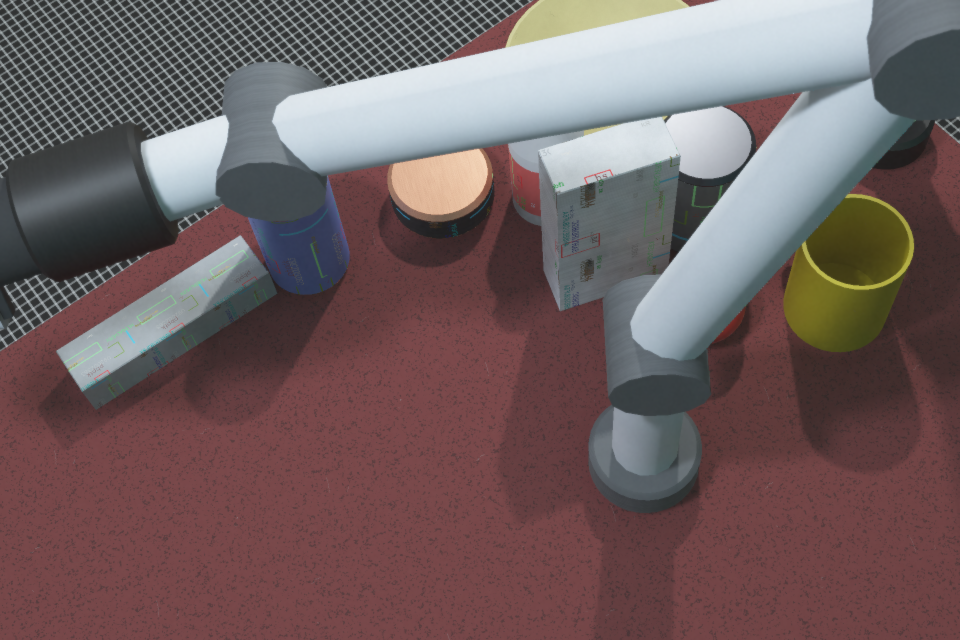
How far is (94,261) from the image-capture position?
0.786 meters

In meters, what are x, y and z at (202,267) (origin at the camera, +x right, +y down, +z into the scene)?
(-0.217, -0.041, 1.103)

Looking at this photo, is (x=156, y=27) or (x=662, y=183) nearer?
(x=662, y=183)

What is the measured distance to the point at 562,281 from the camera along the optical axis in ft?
3.490

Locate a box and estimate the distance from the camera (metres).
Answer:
(607, 208), 0.991 metres

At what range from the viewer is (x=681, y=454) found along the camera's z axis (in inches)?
39.71

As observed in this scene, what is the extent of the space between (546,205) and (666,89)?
371mm

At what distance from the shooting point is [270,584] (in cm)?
102.0

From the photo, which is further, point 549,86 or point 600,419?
point 600,419

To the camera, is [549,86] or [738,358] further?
[738,358]

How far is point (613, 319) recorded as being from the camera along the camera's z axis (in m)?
0.862

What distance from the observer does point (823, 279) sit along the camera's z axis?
39.15 inches

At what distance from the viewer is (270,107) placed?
2.549 ft

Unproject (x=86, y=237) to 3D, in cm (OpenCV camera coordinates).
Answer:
(-21.5, -4.5, 77.1)

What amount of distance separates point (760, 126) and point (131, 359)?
0.542 m

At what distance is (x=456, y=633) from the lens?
995 millimetres

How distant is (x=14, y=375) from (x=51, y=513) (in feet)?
0.406

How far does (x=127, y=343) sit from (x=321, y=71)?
122.4cm

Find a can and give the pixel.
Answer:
(442,193)
